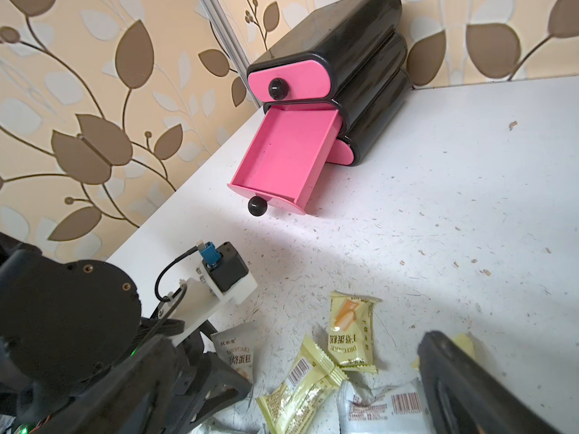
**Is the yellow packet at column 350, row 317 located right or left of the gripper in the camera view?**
right

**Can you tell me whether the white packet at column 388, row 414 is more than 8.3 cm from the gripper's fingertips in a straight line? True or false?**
True.

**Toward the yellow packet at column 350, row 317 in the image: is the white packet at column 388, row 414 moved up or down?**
up

